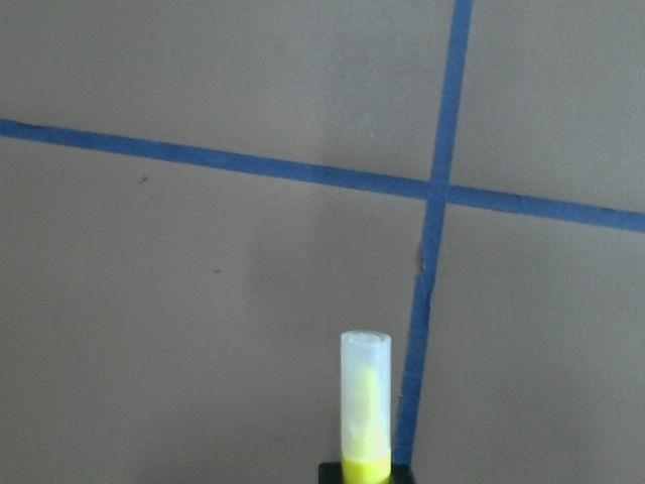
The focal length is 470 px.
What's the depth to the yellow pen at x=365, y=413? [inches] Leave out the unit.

5.4

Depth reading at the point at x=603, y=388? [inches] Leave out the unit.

9.3

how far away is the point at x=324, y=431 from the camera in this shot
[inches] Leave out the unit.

9.4

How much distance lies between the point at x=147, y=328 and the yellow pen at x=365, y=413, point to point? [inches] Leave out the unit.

6.0

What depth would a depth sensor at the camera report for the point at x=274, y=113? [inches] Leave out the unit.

10.1

